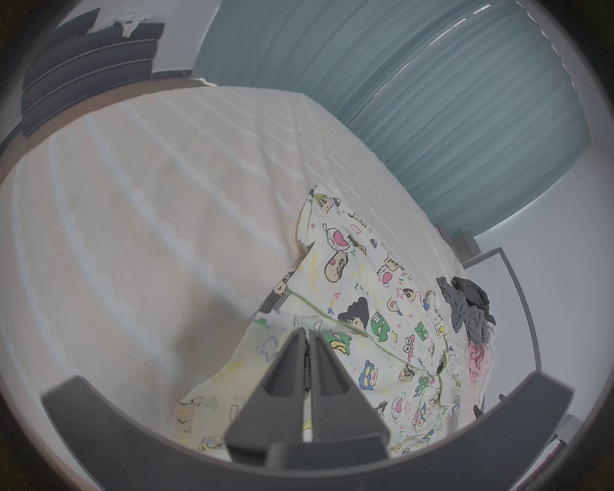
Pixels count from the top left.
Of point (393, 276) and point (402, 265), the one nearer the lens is point (393, 276).
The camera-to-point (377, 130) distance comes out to 103.7 centimetres.
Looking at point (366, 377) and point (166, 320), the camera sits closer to point (166, 320).
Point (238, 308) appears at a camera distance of 13.8 centimetres.
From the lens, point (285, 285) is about 17.0 centimetres away.
